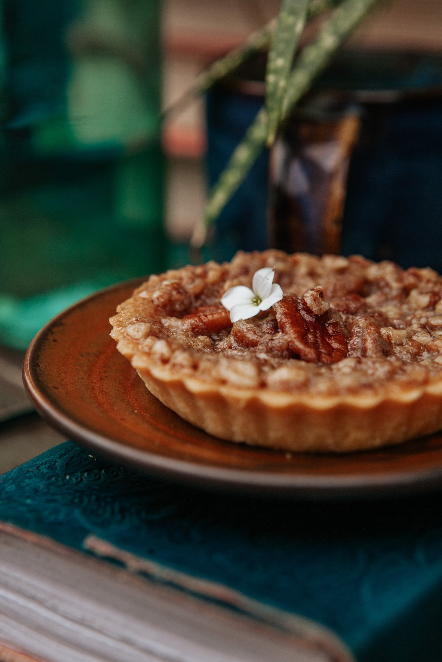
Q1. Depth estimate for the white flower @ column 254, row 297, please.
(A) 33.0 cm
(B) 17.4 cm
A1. (A) 33.0 cm

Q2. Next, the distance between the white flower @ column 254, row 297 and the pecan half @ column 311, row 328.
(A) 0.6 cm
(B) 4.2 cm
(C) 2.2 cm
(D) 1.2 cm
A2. (C) 2.2 cm

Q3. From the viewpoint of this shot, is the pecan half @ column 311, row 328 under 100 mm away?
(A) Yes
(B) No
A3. (B) No

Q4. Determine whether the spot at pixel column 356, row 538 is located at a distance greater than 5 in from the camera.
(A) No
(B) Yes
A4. (B) Yes

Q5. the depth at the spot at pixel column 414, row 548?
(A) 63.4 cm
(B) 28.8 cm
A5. (B) 28.8 cm

